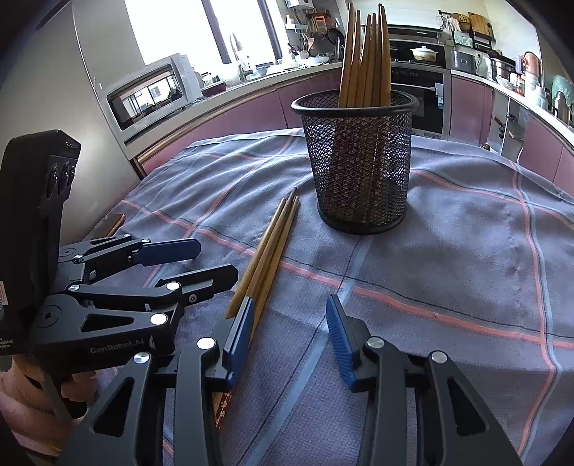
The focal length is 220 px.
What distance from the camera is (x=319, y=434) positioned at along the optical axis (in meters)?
0.08

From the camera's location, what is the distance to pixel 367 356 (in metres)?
0.07

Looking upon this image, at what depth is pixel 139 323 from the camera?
7.5 cm

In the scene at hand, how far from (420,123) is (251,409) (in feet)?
7.92

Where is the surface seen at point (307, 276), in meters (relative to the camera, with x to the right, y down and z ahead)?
(0.013, 0.019, 0.151)

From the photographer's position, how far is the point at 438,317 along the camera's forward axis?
4.18 inches

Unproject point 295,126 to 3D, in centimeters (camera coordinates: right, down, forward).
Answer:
(3.5, -64.8, 104.3)

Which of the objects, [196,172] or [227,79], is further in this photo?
[227,79]

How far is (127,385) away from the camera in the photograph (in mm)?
50

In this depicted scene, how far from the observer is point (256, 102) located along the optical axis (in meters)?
0.77

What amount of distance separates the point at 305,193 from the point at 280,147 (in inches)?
5.34

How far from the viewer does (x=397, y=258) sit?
141 mm

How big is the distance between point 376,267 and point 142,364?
0.467 feet

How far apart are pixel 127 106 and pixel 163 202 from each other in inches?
24.73

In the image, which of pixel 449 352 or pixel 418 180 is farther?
pixel 418 180

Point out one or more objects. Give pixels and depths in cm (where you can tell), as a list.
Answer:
- black mesh cup (357,161)
- microwave (150,96): 55.3 cm

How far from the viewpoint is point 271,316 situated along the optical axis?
0.450ft

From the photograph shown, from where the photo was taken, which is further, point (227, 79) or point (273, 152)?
point (227, 79)
